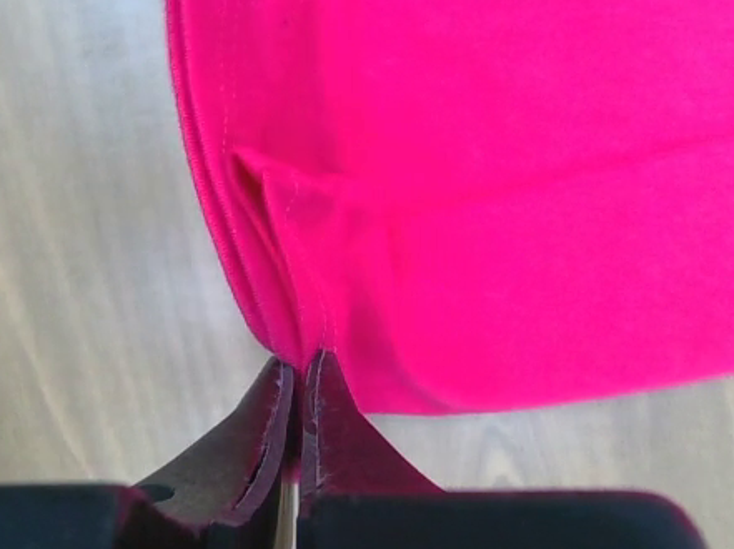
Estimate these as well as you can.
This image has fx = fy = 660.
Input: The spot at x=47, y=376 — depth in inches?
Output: 9.1
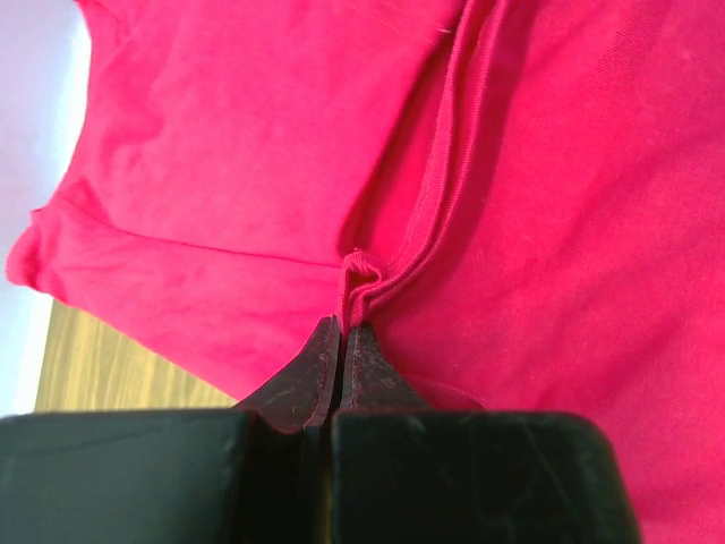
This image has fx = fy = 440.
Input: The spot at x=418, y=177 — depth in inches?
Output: 6.8
